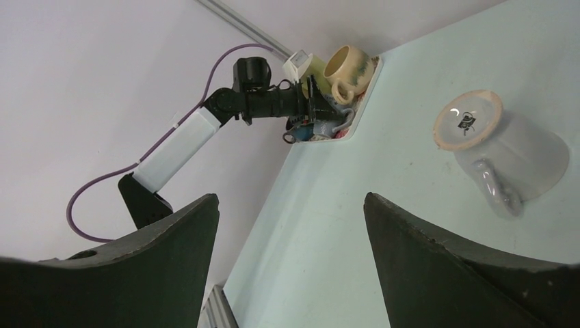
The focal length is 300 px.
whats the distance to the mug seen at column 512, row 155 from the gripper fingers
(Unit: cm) 22.7 cm
